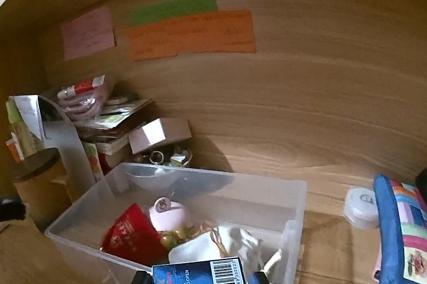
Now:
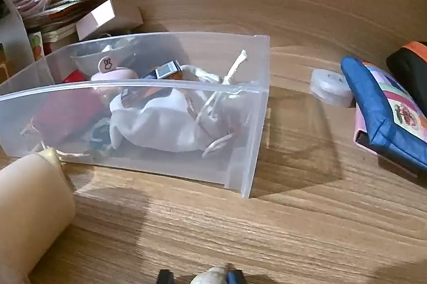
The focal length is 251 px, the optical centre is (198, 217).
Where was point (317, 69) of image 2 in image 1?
[352, 188]
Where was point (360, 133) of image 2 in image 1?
[377, 272]
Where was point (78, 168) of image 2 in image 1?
out of view
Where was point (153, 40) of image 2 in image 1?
[203, 174]
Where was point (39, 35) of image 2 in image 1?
[93, 146]
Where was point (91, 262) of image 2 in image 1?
out of view
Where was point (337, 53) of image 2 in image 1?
[371, 170]
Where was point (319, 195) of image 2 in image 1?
out of view
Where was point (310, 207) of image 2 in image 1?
out of view
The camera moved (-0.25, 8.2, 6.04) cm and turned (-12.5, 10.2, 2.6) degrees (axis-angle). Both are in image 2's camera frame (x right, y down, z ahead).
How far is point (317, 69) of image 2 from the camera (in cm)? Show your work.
Same point in image 1: (352, 188)
Lens distortion: too large to triangulate
Estimated depth ≈ 27.3 cm
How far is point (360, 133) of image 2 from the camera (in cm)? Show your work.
Same point in image 1: (377, 272)
Lens distortion: too large to triangulate
Estimated depth ≈ 20.2 cm
